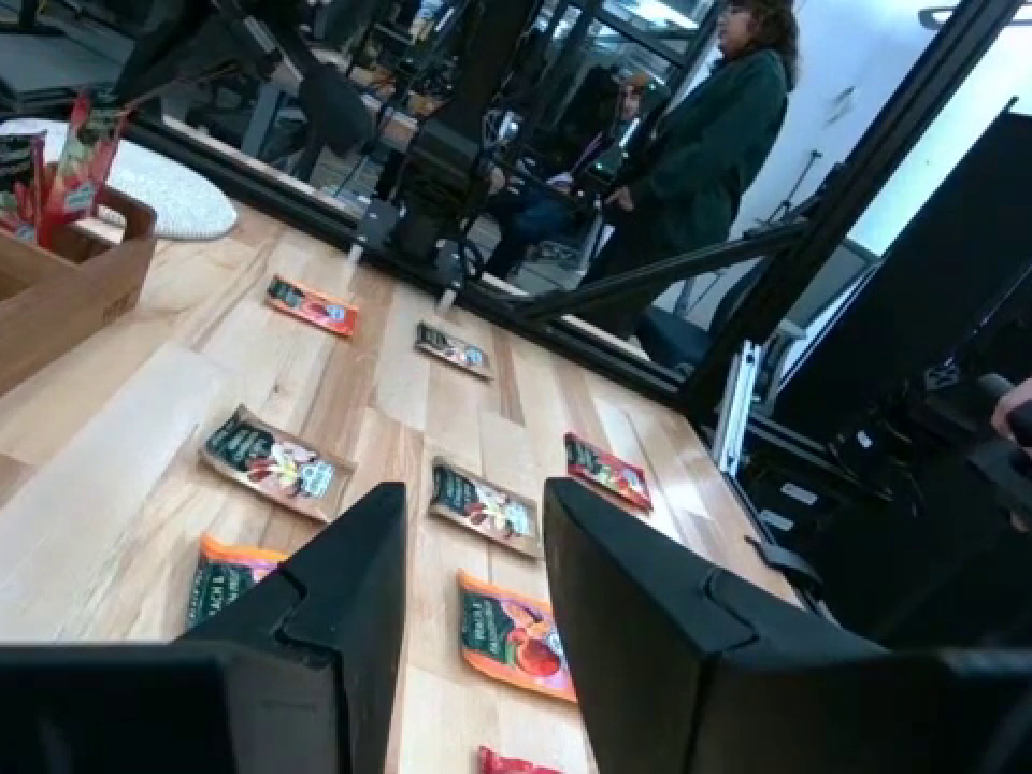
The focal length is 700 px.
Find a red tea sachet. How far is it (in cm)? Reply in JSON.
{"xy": [9, 160], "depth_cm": 35.5}
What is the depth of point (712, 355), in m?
0.795
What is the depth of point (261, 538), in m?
0.324
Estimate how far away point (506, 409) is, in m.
0.584
